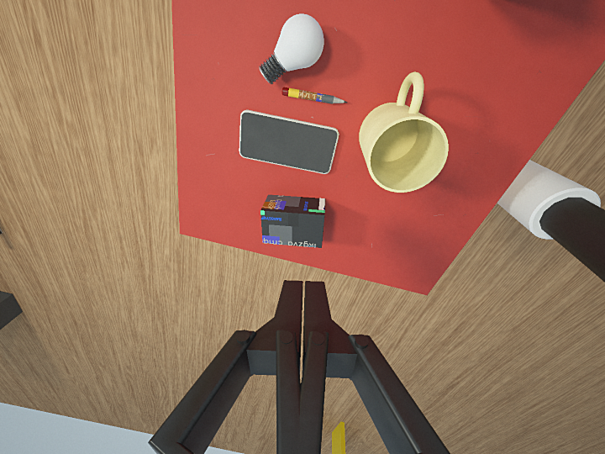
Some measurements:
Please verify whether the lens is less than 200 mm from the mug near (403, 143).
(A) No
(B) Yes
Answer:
(A)
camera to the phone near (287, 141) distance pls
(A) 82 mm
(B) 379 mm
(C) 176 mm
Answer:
(B)
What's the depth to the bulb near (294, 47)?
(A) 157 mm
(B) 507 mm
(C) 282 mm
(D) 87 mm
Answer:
(C)
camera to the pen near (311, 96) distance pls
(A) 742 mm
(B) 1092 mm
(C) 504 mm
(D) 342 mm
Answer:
(D)
